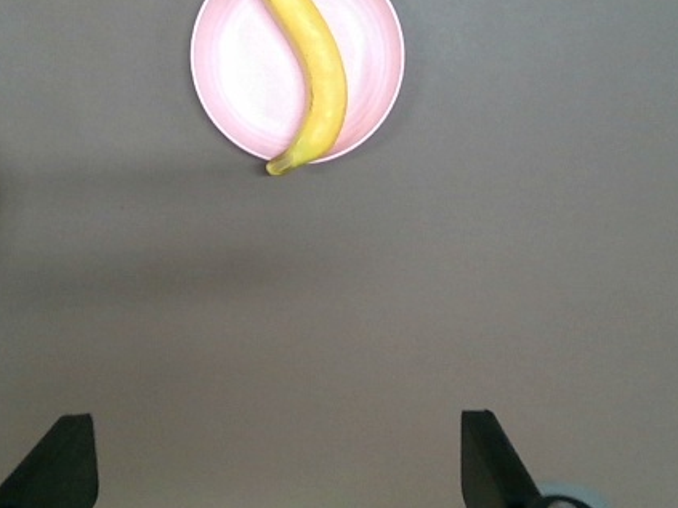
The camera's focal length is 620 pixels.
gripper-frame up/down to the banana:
6.9 inches up.
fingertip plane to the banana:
15.9 inches.
